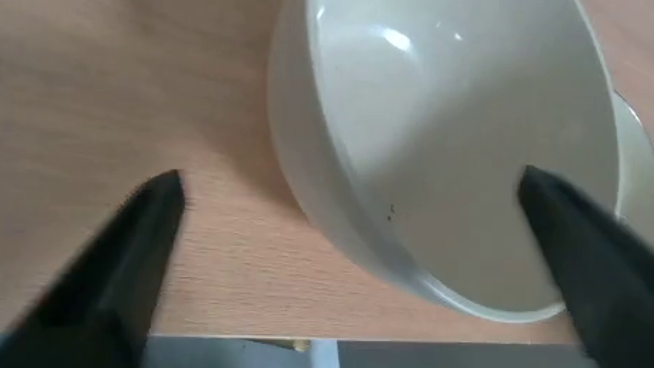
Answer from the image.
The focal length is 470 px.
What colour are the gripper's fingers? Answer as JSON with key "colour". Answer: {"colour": "black"}
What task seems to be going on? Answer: The open gripper seems to be reaching to pick up a white bowl from a wooden table.
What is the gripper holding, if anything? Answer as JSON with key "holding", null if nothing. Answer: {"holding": null}
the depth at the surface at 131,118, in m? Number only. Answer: 0.131
